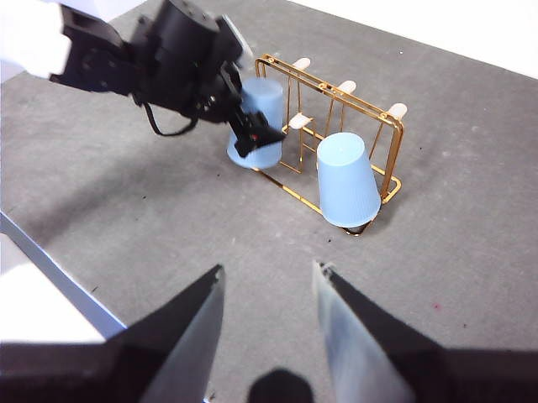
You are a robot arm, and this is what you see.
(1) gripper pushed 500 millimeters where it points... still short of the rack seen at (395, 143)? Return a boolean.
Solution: False
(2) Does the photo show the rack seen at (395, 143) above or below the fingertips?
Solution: The rack seen at (395, 143) appears above the fingertips in the photo.
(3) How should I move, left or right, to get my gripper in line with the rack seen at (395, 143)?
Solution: Right, that's it.
